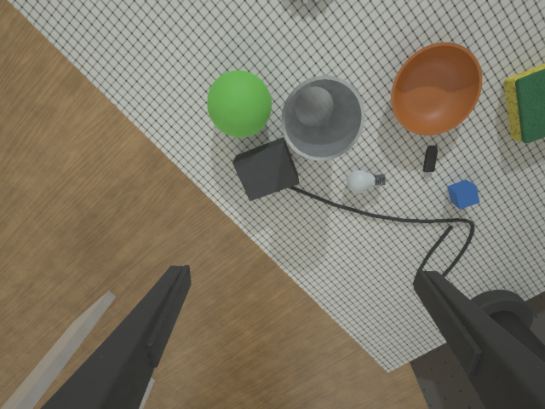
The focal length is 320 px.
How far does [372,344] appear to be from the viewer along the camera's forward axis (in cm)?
49.8

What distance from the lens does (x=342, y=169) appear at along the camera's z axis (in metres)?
0.388

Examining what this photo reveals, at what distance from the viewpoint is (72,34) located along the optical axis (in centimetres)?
34.2

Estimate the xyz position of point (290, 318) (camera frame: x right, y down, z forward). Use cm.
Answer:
(7.9, 49.2, 138.2)

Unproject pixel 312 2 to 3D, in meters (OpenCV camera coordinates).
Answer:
(0.041, -0.203, 0.321)

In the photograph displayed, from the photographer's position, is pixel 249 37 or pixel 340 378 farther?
pixel 340 378

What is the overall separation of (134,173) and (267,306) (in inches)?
29.70

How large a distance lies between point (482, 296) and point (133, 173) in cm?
108.6

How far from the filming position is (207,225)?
4.000 ft

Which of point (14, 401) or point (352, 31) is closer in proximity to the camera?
point (352, 31)

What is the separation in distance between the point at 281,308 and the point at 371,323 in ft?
3.039

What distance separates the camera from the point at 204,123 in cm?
37.3

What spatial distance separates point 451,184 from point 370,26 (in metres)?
0.207

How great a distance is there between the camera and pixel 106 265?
1.312 meters

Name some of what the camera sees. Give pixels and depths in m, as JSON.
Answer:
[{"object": "bulb", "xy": [364, 181], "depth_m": 0.366}, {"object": "bowl", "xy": [436, 89], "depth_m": 0.345}, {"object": "ball", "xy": [239, 104], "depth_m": 0.299}, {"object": "cube", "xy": [463, 194], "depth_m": 0.371}, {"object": "box", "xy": [266, 169], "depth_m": 0.356}, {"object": "plug", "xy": [430, 160], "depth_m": 0.373}]

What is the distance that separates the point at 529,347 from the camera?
0.379 meters

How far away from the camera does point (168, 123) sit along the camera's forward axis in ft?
1.231

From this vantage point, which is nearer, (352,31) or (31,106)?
(352,31)
